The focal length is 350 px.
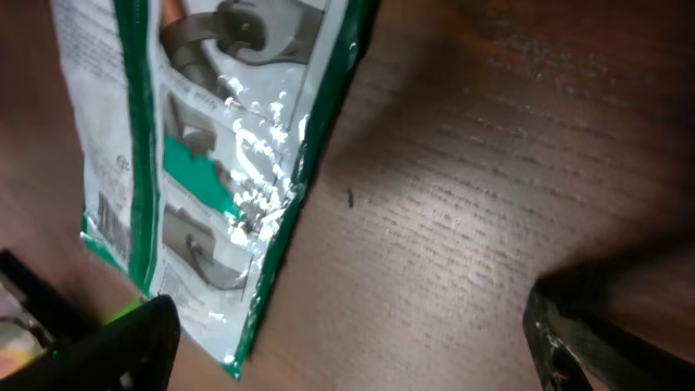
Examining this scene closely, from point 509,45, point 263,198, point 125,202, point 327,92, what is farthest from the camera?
point 125,202

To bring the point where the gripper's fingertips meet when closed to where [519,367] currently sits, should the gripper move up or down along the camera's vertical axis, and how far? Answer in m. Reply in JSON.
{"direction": "down", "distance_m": 0.019}

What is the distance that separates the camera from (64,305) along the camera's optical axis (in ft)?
1.343

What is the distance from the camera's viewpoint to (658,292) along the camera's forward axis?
79 millimetres

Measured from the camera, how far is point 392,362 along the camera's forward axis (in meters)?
0.138

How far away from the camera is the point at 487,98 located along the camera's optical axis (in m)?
0.080

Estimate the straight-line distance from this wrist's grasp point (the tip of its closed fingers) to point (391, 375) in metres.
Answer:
0.064

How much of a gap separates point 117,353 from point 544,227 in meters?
0.100

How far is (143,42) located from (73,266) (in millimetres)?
295

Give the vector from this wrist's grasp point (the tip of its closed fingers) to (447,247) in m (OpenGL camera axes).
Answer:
(0.030, 0.019, -0.008)

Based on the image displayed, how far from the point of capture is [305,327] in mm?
159

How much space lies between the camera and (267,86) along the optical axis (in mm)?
101

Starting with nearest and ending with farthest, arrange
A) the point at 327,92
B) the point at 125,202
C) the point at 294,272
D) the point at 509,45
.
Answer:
the point at 509,45 → the point at 327,92 → the point at 294,272 → the point at 125,202

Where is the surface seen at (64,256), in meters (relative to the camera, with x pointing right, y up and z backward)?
(-0.257, -0.058, -0.321)

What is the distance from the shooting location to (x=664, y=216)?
72 mm

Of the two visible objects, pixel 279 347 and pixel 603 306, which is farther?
pixel 279 347

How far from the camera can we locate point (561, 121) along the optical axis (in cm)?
7.5

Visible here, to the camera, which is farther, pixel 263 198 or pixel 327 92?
pixel 263 198

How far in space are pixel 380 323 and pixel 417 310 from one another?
19 mm

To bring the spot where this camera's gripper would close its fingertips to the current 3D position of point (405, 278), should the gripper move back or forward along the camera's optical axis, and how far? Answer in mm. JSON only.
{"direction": "forward", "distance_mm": 22}

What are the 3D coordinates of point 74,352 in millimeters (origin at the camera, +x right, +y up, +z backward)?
(-49, -29, -64)

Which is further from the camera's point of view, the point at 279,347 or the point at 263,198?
the point at 279,347

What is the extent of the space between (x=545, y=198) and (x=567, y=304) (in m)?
0.025

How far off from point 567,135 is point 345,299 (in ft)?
0.309

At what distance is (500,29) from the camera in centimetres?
7.3

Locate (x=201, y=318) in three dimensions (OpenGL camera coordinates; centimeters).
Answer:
(-7.6, -6.6, -18.5)
